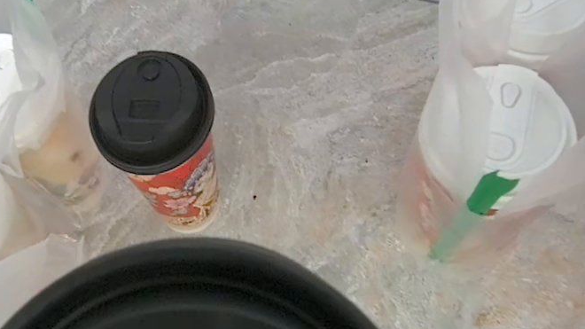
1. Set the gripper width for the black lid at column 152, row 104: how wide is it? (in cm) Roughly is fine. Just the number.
9
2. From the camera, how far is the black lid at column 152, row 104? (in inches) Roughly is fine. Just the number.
16
